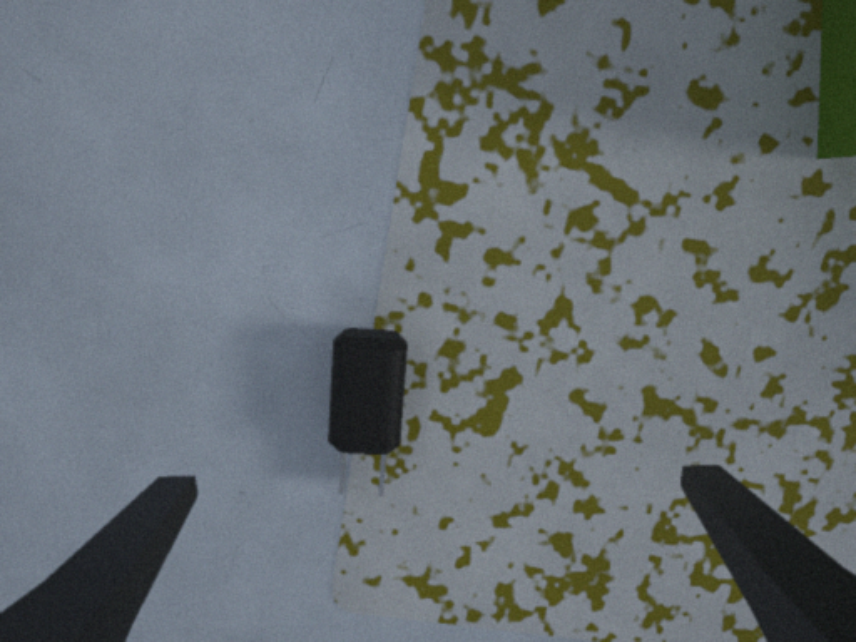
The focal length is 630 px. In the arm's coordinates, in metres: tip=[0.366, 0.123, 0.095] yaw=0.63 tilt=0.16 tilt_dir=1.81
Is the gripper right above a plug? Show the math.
Plug: at (366, 395)
Where the gripper would land: (420, 371)
Error right in the picture: about -0.016 m
Error up in the picture: about -0.002 m
Picture right, in the arm's axes = (cos(yaw), sin(yaw)) = (cos(0.63), sin(0.63)) = (0.808, 0.589)
Picture up, in the arm's axes = (-sin(yaw), cos(yaw)) = (-0.589, 0.808)
Move = error right * picture right + error up * picture up = -0.016 * (0.808, 0.589) + (-0.002) * (-0.589, 0.808) = (-0.012, -0.011) m
Goal = tip + move = (0.366, 0.123) + (-0.012, -0.011) = (0.354, 0.112) m
Length of the move = sqrt((-0.012)^2 + (-0.011)^2) = 0.016 m
Lined up (within 0.02 m)? 0.016 < 0.02, so yes
